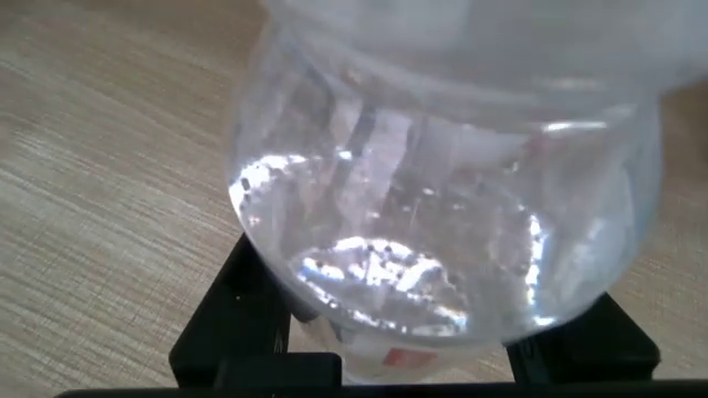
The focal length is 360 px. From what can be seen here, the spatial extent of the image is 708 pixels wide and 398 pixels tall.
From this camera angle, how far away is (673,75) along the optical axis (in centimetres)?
25.7

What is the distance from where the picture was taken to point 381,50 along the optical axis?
0.23 m

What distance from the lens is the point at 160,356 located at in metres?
0.17

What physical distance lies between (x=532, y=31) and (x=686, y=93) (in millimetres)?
125

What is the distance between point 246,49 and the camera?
0.848 ft

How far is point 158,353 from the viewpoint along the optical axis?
17.4 cm

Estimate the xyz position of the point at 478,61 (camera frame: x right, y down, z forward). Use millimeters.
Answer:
(88, -94, 244)

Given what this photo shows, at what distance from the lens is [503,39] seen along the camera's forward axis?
0.25 meters

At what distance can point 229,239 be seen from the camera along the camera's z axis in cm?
20.8

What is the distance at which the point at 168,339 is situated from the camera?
178 millimetres

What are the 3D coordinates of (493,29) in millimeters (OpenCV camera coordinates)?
(101, -118, 247)

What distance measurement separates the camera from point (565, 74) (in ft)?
0.81

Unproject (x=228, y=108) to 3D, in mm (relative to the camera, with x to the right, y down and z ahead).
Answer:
(-82, -60, 242)
